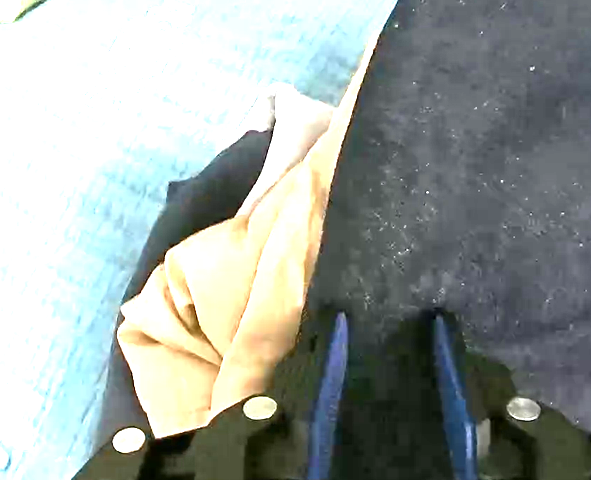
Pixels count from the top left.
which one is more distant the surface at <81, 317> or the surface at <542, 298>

the surface at <81, 317>

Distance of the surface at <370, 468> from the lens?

about 10.0cm

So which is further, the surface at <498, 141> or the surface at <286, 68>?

the surface at <286, 68>

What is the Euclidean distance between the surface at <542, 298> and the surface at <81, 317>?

about 19.0cm

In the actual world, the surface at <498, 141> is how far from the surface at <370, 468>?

about 10.2cm

